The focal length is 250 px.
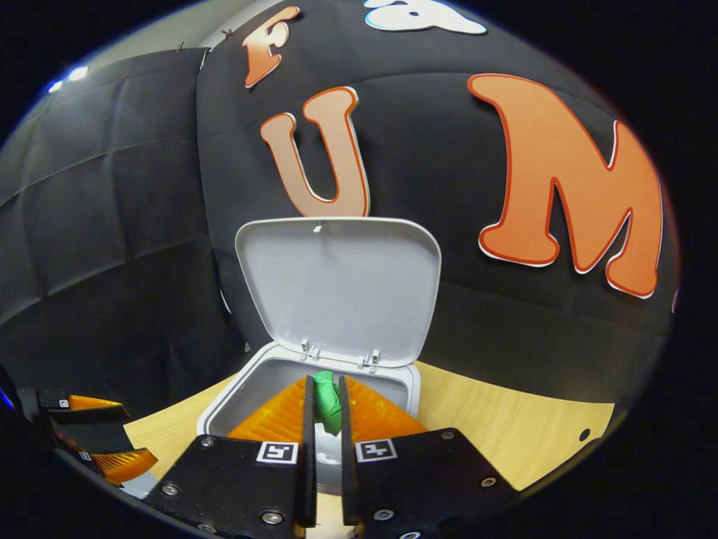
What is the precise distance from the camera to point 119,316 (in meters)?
0.516

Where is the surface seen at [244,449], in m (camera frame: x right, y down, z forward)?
(-0.034, 0.066, 0.052)

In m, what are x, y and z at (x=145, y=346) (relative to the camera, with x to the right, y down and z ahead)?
(-0.745, 0.299, 0.584)

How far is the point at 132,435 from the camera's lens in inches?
8.12

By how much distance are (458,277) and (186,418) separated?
585 mm

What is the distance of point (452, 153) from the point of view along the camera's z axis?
0.953 feet

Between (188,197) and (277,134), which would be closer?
(277,134)

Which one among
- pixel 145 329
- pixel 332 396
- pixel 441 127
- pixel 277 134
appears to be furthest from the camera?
pixel 145 329

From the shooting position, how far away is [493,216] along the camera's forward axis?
311 millimetres

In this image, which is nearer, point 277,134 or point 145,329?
point 277,134

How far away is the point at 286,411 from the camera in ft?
0.298

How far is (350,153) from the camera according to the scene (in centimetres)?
35.1

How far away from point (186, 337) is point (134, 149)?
0.766m

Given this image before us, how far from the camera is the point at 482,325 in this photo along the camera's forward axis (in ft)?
1.357

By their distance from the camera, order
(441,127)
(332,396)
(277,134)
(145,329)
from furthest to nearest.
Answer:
1. (145,329)
2. (277,134)
3. (441,127)
4. (332,396)

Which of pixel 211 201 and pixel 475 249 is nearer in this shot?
pixel 475 249

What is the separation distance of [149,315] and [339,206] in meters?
0.729

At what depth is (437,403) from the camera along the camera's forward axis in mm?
394

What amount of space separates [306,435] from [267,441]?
16 mm

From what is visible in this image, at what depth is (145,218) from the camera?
48.9 cm

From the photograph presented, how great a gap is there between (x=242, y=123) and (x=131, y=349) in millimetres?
903

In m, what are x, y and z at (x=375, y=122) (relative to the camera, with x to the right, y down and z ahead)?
(0.038, -0.247, 0.307)

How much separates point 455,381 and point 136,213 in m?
0.934
